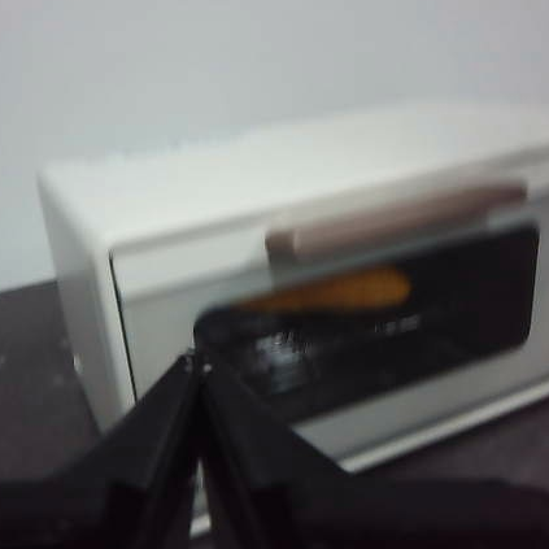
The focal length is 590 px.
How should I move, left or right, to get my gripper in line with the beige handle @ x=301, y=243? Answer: Right
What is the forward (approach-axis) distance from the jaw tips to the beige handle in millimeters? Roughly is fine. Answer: 139 mm
